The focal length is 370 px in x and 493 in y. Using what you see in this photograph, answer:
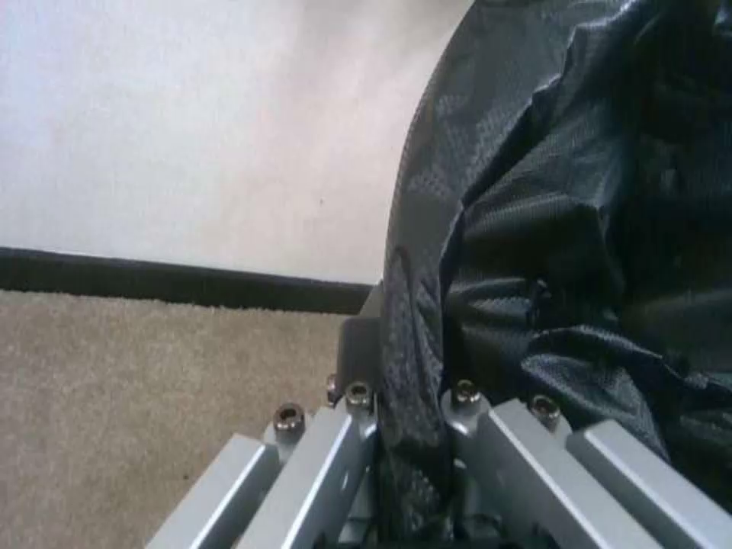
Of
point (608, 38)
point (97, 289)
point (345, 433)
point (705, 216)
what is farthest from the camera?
point (97, 289)

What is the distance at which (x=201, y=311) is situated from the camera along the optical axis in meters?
0.573

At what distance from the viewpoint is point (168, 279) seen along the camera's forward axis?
543mm

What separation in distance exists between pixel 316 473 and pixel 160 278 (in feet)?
1.796

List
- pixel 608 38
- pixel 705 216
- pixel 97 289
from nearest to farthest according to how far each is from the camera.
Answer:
1. pixel 608 38
2. pixel 705 216
3. pixel 97 289

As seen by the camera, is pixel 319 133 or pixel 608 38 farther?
pixel 319 133

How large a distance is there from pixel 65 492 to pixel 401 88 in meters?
0.509

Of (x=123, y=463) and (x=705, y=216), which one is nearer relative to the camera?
(x=705, y=216)

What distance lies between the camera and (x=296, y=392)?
55.1cm

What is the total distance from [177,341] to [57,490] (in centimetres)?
18.2

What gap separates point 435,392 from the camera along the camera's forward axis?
0.095m

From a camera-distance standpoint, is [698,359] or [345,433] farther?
[698,359]

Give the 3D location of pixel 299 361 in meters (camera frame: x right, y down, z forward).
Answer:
(-0.103, 0.101, 0.582)

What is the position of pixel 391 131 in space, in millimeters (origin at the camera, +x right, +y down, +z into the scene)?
(34, -139, 475)

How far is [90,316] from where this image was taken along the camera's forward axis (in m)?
0.512

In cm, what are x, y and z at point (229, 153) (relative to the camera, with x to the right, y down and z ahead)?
(-16.6, -11.3, 45.3)

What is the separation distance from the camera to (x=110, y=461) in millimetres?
429

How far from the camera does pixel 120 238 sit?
0.496 meters

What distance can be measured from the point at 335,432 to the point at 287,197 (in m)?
0.446

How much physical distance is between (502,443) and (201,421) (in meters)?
0.488

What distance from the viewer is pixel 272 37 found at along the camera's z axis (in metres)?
0.384

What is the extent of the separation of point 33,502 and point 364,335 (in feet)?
1.543

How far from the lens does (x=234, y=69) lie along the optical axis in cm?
39.5
